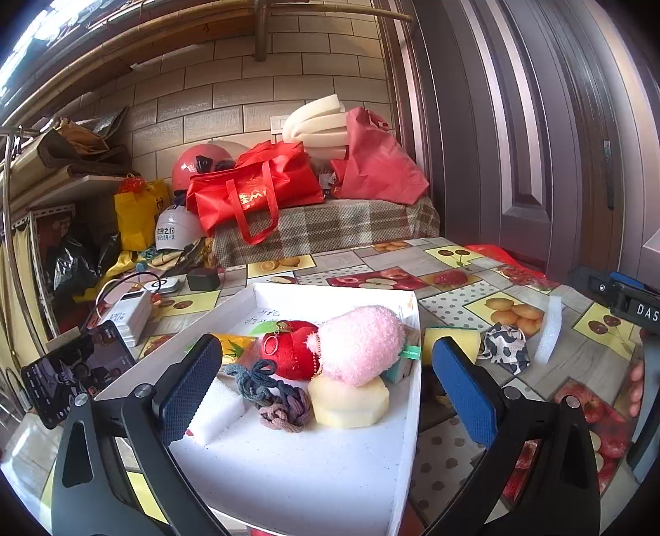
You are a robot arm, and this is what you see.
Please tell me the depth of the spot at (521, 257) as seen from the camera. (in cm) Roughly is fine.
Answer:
67cm
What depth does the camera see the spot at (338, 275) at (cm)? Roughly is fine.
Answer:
52cm
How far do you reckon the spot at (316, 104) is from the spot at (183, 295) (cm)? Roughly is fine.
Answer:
70cm
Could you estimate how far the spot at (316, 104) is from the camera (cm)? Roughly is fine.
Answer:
71cm
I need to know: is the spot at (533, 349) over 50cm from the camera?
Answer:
no
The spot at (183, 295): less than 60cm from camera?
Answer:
yes
